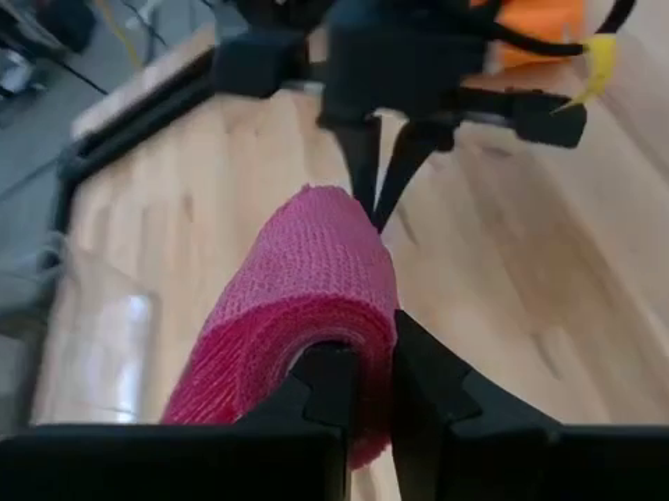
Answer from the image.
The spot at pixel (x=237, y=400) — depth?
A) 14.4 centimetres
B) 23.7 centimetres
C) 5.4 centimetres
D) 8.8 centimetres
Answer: D
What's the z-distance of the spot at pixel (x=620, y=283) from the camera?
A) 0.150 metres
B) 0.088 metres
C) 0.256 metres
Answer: C
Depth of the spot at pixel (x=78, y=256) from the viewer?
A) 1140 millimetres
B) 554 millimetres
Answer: B
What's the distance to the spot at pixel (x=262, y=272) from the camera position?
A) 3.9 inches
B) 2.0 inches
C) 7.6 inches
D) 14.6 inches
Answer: A
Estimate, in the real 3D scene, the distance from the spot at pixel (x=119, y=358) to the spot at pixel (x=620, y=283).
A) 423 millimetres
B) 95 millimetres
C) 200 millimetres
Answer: A
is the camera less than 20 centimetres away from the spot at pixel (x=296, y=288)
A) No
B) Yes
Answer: B
